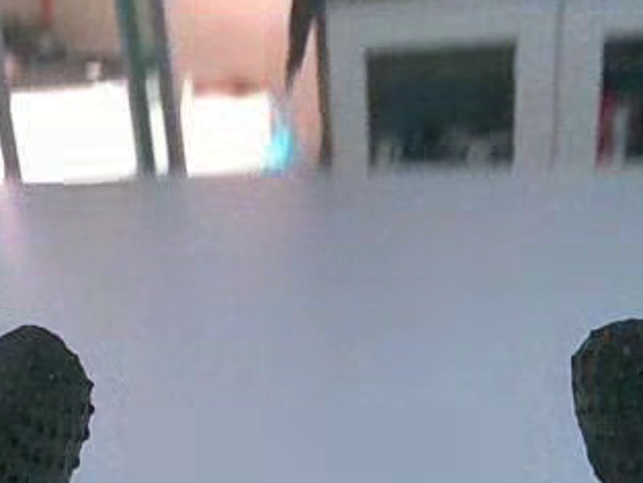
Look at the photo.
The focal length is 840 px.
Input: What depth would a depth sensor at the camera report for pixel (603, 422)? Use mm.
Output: It's roughly 98 millimeters from the lens.
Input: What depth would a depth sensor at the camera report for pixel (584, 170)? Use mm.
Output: It's roughly 878 millimeters from the lens.
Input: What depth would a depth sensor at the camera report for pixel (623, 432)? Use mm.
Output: It's roughly 93 millimeters from the lens.
